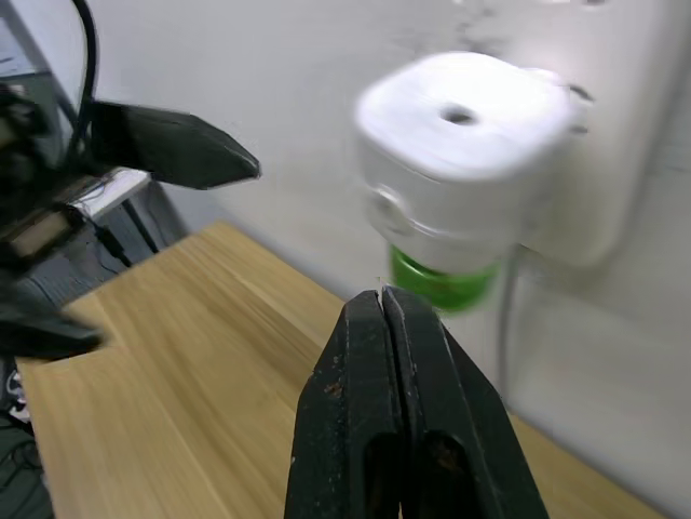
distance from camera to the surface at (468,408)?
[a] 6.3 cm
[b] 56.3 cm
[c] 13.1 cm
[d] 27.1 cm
[a] 6.3 cm

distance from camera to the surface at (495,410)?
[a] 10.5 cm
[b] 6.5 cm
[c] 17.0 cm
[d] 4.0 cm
[b] 6.5 cm

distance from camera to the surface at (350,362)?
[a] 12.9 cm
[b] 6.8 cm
[b] 6.8 cm

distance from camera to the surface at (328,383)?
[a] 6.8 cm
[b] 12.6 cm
[a] 6.8 cm

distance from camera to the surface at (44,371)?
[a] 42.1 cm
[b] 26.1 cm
[a] 42.1 cm

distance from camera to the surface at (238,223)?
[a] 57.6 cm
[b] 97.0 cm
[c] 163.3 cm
[a] 57.6 cm

